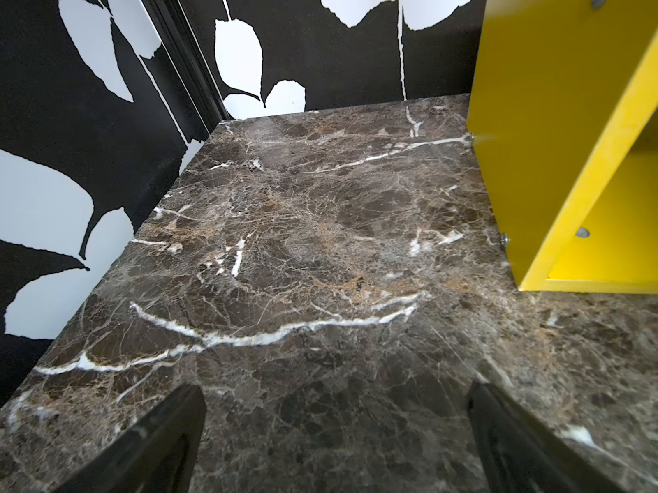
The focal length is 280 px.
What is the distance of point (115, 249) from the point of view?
301 mm

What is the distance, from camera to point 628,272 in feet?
0.519

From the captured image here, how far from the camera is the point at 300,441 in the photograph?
5.84 inches

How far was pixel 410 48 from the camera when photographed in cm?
34.3

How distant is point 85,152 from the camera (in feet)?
0.906

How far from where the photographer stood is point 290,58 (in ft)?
1.224

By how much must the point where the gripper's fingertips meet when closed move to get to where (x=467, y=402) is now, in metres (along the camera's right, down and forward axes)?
(0.070, 0.027, 0.047)

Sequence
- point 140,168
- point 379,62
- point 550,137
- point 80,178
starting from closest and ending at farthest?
point 550,137, point 80,178, point 140,168, point 379,62

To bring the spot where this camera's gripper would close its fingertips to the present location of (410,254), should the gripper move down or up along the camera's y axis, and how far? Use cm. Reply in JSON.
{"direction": "up", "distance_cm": 4.3}

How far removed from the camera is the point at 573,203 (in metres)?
0.123

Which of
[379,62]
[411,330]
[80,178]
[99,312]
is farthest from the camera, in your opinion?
[379,62]

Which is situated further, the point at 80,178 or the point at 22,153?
the point at 80,178

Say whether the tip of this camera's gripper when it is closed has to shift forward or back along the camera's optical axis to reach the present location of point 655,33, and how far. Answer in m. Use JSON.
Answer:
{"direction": "back", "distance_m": 0.018}

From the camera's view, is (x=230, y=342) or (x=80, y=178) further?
(x=80, y=178)

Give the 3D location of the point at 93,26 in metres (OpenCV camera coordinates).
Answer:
(-0.239, -0.210, 0.281)

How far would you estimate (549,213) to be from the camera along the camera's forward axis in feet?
0.449

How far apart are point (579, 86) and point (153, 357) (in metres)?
0.275

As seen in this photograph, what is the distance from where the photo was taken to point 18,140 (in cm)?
22.9

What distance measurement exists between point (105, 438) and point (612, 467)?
0.852ft

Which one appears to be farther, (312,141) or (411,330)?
(312,141)

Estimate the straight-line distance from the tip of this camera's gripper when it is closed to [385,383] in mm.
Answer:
72

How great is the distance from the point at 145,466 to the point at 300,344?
0.113 metres

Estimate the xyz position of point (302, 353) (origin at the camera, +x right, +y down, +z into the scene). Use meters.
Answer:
(-0.017, 0.063, 0.177)

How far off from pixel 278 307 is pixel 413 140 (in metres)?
0.221

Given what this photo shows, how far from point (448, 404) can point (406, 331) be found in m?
0.041

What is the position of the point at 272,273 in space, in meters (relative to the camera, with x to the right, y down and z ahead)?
(-0.044, 0.020, 0.221)
